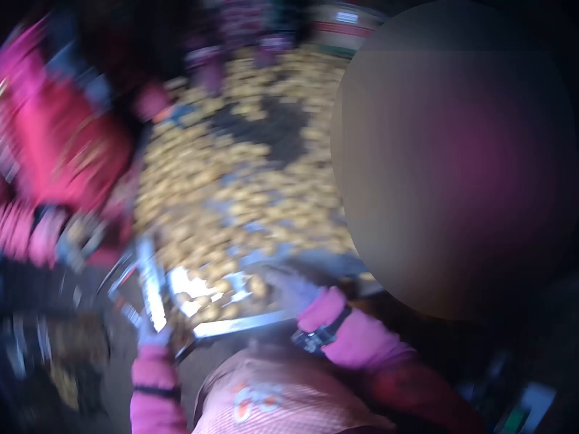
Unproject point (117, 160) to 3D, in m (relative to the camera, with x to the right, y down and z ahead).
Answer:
(-0.463, -0.161, 0.453)

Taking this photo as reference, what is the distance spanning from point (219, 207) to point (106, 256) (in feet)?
1.236

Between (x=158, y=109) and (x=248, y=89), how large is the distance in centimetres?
33.0

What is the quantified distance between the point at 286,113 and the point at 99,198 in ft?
2.111

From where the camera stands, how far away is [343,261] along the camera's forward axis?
53.5 cm

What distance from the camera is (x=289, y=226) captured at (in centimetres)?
54.7

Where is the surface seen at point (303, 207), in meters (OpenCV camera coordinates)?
(0.037, -0.025, 0.562)

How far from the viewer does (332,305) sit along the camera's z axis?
0.327 metres

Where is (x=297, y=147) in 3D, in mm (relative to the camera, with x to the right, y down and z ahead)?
(24, -208, 639)

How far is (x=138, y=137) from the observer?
538 millimetres

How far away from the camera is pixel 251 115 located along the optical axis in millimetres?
661

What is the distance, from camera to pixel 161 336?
336 millimetres

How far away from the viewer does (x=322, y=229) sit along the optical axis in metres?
0.553

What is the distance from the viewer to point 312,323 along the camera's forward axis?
13.19 inches

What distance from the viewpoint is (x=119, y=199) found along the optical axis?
495 millimetres

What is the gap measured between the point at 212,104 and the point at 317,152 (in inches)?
15.29
